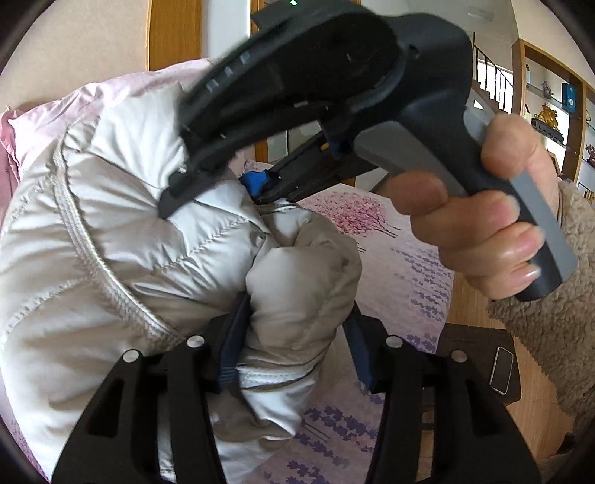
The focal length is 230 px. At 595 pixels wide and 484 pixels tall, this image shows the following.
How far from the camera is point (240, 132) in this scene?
70 mm

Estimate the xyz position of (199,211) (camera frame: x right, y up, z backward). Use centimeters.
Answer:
(-5.4, 1.8, -12.0)

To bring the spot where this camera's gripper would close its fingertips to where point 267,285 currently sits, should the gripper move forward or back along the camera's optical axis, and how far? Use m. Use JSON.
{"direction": "back", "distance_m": 0.027}

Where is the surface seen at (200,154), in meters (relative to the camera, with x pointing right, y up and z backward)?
(-0.036, 0.033, -0.075)

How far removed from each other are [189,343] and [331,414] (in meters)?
0.134

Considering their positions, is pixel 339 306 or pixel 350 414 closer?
pixel 339 306

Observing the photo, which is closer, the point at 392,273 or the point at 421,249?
the point at 392,273

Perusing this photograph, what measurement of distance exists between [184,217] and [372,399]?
195 mm

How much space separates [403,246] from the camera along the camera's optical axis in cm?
31.9

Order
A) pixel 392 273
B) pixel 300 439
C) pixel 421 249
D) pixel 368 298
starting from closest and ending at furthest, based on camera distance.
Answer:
pixel 300 439, pixel 368 298, pixel 392 273, pixel 421 249

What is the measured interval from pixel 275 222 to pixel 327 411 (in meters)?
0.151

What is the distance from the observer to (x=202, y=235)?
0.394 feet

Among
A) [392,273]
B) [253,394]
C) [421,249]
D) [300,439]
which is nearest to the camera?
[253,394]

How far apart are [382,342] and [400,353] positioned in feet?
0.039

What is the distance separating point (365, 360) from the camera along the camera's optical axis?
8.3 cm

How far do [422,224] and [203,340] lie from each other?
10.3cm

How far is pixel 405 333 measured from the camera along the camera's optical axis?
20.3 cm

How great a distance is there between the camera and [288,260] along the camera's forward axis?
10.5 centimetres

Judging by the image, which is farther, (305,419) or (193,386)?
(305,419)

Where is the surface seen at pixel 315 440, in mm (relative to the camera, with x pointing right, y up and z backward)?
(15, -146, -123)

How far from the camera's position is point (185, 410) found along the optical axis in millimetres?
51

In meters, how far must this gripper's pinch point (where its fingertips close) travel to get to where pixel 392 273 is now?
0.191

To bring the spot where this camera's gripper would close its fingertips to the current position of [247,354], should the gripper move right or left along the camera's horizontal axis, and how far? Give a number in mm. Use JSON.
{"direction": "left", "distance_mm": 23}

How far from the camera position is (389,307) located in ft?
0.765

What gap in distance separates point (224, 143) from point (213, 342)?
0.078 meters

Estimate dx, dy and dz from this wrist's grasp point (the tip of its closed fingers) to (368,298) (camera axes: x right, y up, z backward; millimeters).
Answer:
(82, -27, -116)

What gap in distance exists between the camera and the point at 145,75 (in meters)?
0.261
